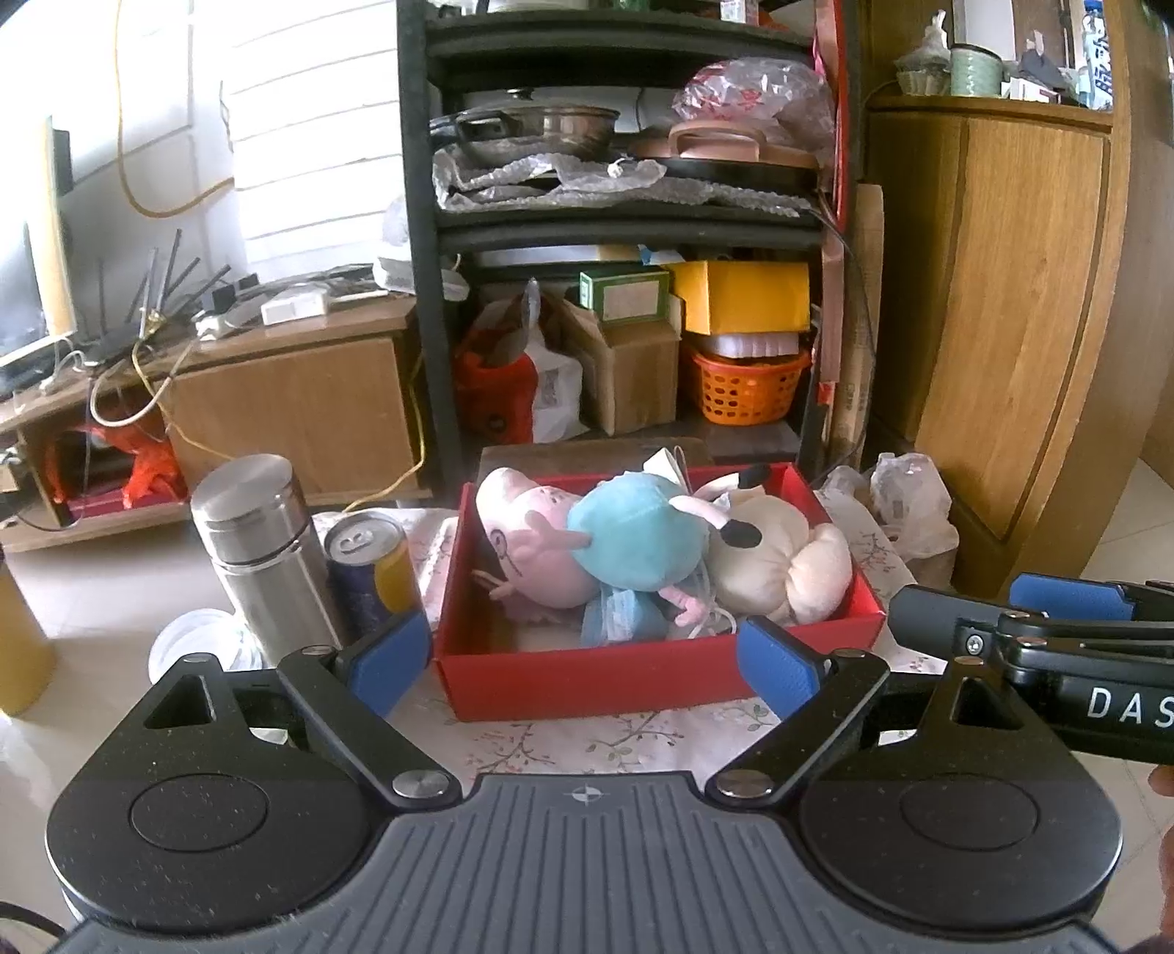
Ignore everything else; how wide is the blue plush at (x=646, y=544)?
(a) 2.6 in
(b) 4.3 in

a

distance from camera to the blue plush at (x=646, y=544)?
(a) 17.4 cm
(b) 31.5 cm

b

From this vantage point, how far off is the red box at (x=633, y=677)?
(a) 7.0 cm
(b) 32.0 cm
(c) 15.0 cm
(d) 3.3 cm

b

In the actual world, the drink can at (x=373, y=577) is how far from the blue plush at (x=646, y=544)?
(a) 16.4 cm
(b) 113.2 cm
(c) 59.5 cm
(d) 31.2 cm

a

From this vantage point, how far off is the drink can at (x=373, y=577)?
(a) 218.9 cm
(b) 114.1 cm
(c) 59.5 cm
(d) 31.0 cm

d

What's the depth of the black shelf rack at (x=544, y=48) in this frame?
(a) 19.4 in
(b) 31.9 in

a

